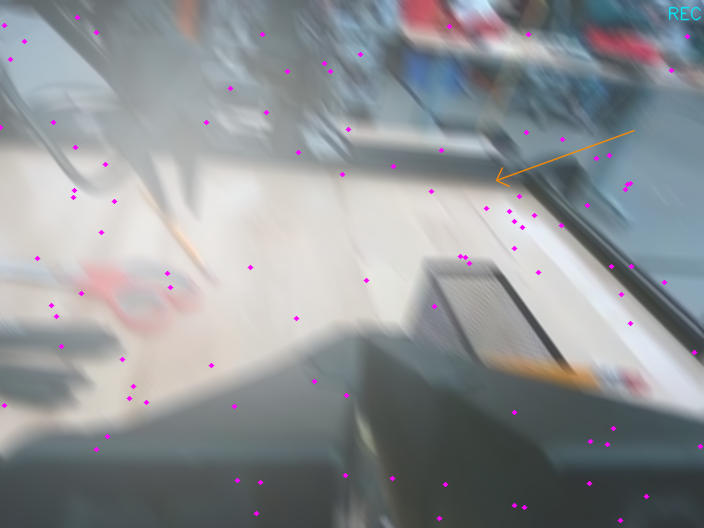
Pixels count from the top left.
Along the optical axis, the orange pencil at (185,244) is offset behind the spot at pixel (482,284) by 0.11 metres.
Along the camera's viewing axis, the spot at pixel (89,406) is 0.30 metres out.
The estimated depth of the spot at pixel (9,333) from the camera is 0.32 metres.
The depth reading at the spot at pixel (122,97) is 0.33 metres.
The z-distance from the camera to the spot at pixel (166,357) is 0.34 metres.
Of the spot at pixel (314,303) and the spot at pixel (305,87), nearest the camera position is the spot at pixel (314,303).
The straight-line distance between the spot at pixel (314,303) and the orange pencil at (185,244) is 0.14 metres.
